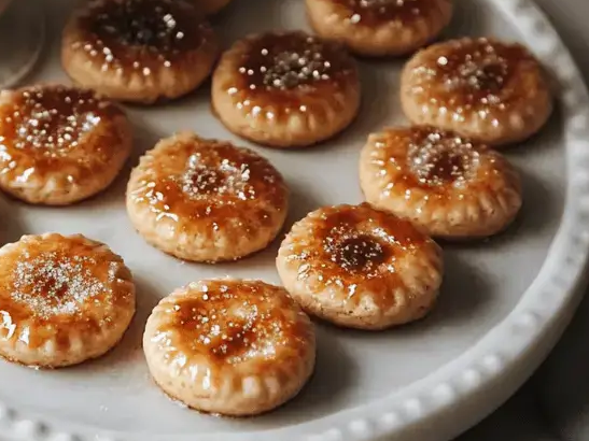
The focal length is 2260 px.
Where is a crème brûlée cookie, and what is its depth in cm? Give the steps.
Pixel: (229, 347)
Edges: (143, 341), (313, 352)
Size in pixels = sqrt((313 - 143)^2 + (352 - 341)^2) = 170 px
Physical size: about 5.0 cm
Depth = focal length * physical size / size in pixels = 2260 * 5.0 / 170 = 66.5 cm
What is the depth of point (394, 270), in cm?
68.8
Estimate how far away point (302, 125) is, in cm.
74.5
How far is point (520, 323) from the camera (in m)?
0.693
